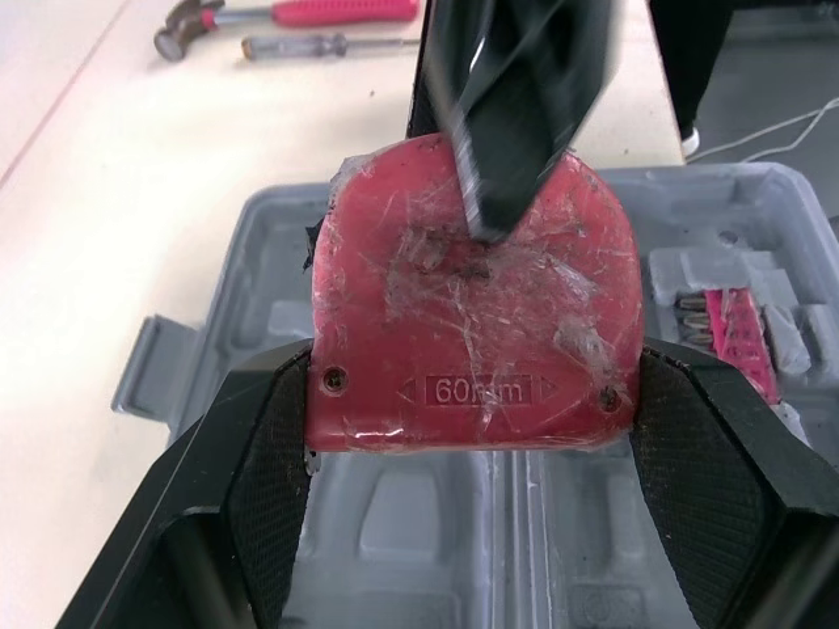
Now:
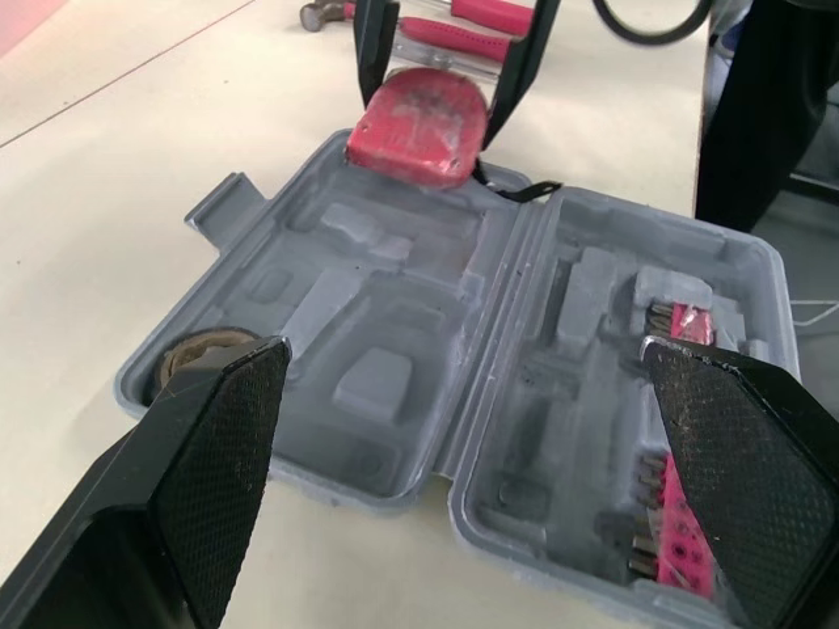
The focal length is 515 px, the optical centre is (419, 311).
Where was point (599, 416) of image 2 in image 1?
hidden
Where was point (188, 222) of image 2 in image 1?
[116, 409]
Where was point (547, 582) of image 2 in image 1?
out of view
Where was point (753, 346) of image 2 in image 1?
[812, 314]
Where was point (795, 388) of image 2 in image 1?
on the gripper
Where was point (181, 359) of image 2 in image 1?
hidden
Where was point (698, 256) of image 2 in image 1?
[708, 208]
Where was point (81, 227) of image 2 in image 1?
[7, 432]
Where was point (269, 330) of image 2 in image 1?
hidden
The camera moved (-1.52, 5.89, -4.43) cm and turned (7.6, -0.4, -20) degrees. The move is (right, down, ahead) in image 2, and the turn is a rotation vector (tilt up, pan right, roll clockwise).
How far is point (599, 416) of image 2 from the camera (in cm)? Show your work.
In image 1: hidden, so can't triangulate
Estimated depth ~ 20.5 cm
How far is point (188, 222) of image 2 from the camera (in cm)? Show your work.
In image 1: (116, 409)
Lens distortion: small
With the camera's turn undone = (116, 409) rotated by (-7.6, 0.4, 20) degrees = (87, 367)
Parallax in y = 367 - 222 = 145 px
Pixels from centre = 367 - 311 = 56 px
Depth = (focal length * move down - pixels from centre * move ahead) / parallax = (515 * 5.89 - 56 * (-4.43)) / 145 = (3033.35 - (-248.08)) / 145 = 3281.43 / 145 = 22.6 cm
